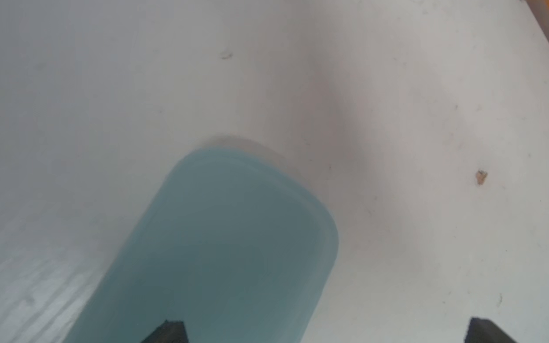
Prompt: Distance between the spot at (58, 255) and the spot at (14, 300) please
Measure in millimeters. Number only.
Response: 18

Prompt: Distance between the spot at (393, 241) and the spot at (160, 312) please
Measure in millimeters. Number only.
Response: 118

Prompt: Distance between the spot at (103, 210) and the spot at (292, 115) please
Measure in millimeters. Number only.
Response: 89

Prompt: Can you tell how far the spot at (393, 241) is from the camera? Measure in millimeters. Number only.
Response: 160

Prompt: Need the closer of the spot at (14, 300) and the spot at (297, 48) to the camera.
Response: spot at (14, 300)

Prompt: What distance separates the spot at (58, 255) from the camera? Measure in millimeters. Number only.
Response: 122

